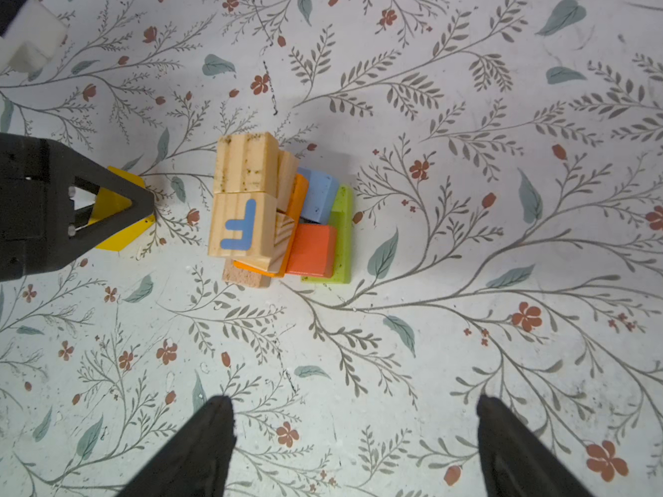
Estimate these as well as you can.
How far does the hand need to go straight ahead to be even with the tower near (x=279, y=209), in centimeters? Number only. 11.0
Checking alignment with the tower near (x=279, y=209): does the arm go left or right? left
